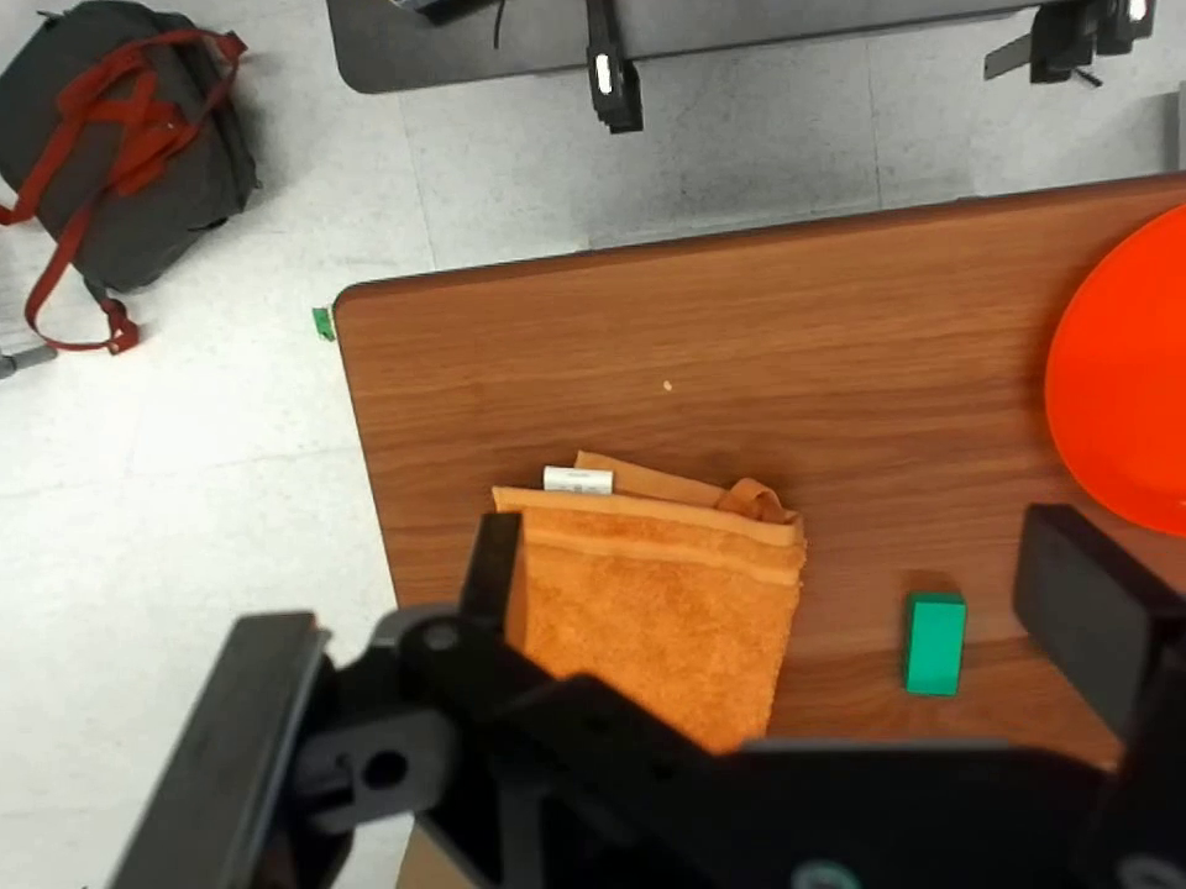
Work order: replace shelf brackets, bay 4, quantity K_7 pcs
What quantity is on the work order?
K_7 pcs
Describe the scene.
A black gripper is held over a wood-grain table with a folded cloth, a small block and part of a round, bright red-orange item on it. Beyond the table is a pale tiled floor with a bag lying on it. Part of a dark grey surface with black clamp-like fittings is at the top.
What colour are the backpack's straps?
Red
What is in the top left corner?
A backpack
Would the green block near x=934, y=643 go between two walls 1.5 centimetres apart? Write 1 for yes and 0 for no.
0
